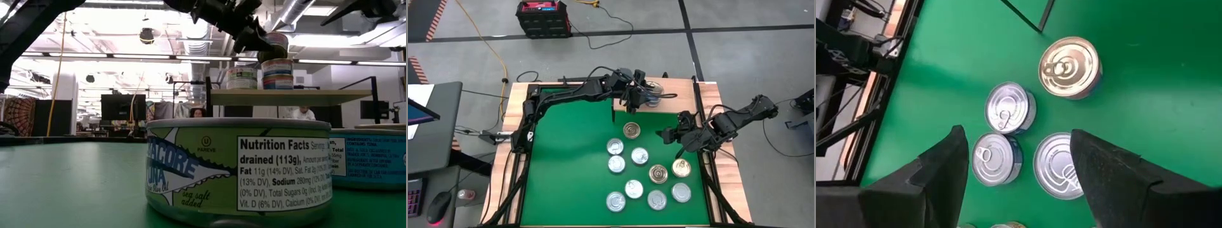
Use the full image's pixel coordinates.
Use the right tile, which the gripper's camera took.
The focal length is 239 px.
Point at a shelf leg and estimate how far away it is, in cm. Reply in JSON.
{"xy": [1048, 9], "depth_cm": 42.4}
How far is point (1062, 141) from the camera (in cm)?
32.4
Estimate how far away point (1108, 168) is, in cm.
7.6
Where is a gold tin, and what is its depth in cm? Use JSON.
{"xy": [1069, 67], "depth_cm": 33.1}
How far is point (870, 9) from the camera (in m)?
1.27
